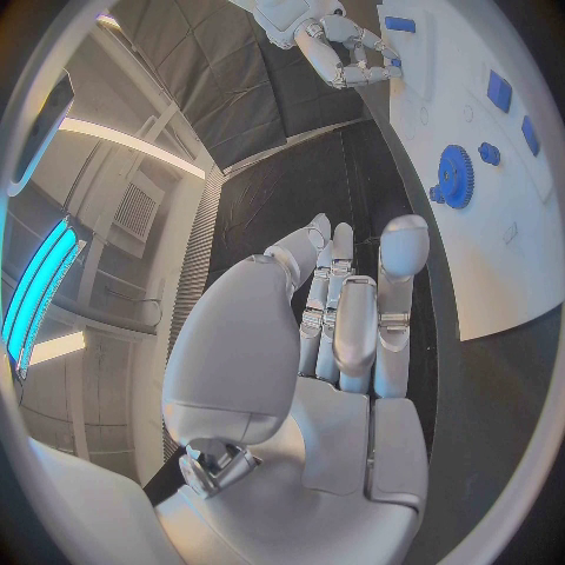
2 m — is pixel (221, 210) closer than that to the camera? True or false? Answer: True
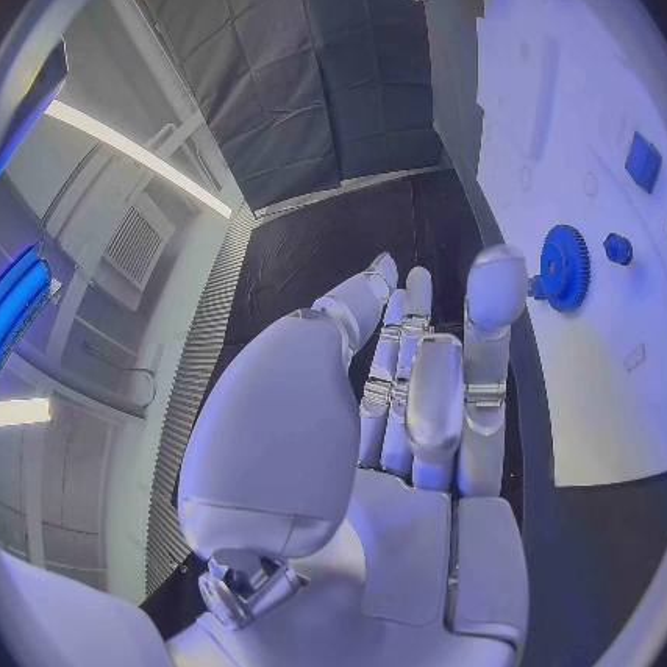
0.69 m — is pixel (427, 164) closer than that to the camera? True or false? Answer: False
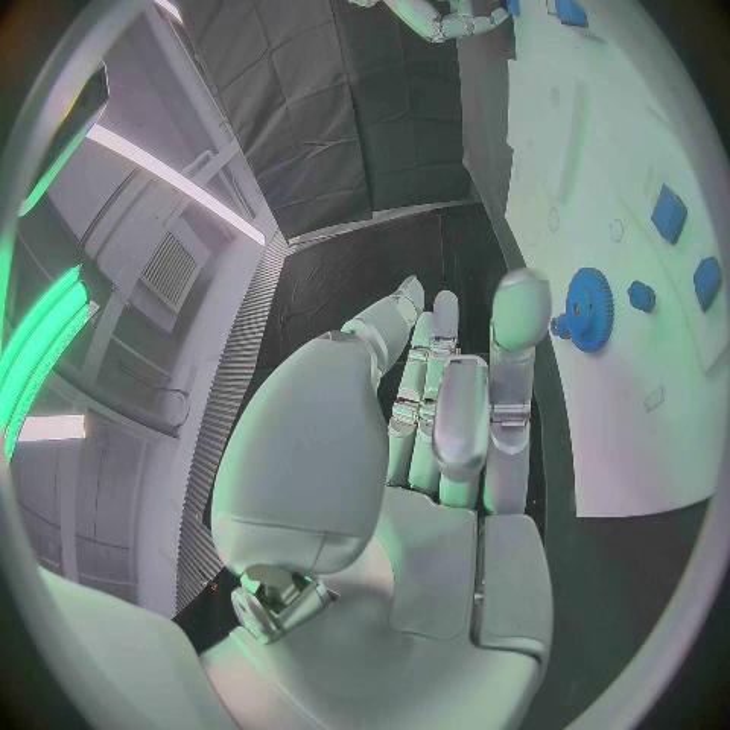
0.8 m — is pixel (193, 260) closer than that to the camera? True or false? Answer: False
